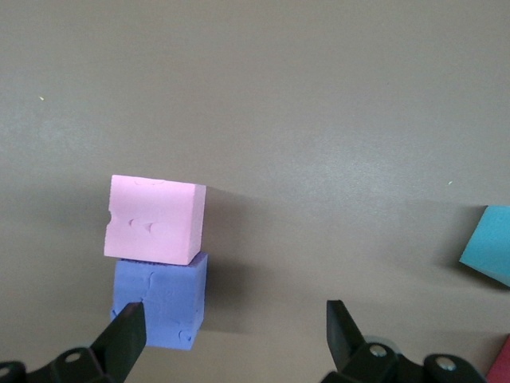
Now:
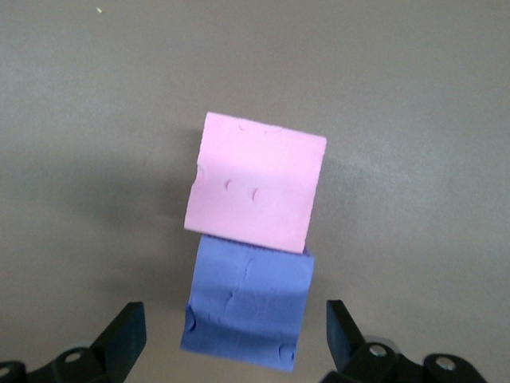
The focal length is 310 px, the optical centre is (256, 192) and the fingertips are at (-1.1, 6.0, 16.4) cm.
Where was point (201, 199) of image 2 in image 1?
[114, 234]
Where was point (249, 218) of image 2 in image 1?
[148, 244]
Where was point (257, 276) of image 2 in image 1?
[157, 284]
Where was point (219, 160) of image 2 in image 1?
[124, 207]
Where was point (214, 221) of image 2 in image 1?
[124, 249]
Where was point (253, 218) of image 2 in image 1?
[150, 244]
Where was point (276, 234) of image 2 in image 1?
[167, 254]
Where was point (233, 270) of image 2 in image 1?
[141, 281]
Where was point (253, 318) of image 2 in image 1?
[159, 314]
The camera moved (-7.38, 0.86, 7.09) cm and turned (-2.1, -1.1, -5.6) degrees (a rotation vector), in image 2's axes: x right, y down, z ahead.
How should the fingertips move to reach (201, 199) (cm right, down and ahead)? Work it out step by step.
Same point in image 1: (114, 234)
Lens distortion: small
Without the rotation = (114, 234) rotated by (2.1, 1.1, 5.6) degrees = (119, 209)
Parallax in x = 119 - 201 = -82 px
Pixels from centre = 119 - 256 = -137 px
Depth = (focal length * move right - pixels from centre * move ahead) / parallax = (310 * (-7.38) - (-137) * 7.09) / (-82) = (-2287.8 - (-971.33)) / (-82) = -1316.47 / (-82) = 16.1 cm
Right of the camera = (x - centre x) * depth / focal length = (201 - 256) * 16.1 / 310 = -2.9 cm
Down from the camera = (y - centre y) * depth / focal length = (199 - 192) * 16.1 / 310 = 0.4 cm
From the fingertips = (right, down, depth) - fingertips = (-2.9, 0.4, 16.1) - (-1.1, 6.0, 16.4) = (-1.8, -5.6, -0.3) cm
Between the fingers? no
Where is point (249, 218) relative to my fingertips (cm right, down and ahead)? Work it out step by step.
Same point in image 1: (148, 244)
Lens distortion: small
Without the rotation = (148, 244) rotated by (2.1, 1.1, 5.6) degrees = (151, 222)
Parallax in x = 151 - 249 = -98 px
Pixels from centre = 151 - 256 = -105 px
Depth = (focal length * move right - pixels from centre * move ahead) / parallax = (310 * (-7.38) - (-105) * 7.09) / (-98) = (-2287.8 - (-744.45)) / (-98) = -1543.35 / (-98) = 15.7 cm
Right of the camera = (x - centre x) * depth / focal length = (249 - 256) * 15.7 / 310 = -0.4 cm
Down from the camera = (y - centre y) * depth / focal length = (218 - 192) * 15.7 / 310 = 1.3 cm
From the fingertips = (right, down, depth) - fingertips = (-0.4, 1.3, 15.7) - (-1.1, 6.0, 16.4) = (0.7, -4.7, -0.7) cm
Between the fingers? no
